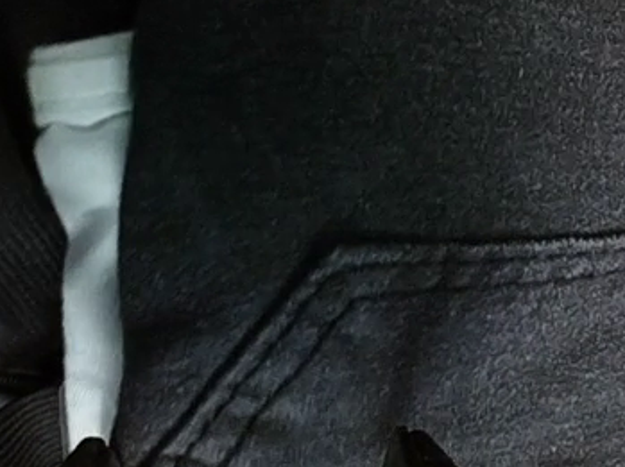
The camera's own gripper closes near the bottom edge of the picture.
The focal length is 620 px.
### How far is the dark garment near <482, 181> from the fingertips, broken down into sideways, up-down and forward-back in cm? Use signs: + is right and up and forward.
+3.3, +4.7, +1.2

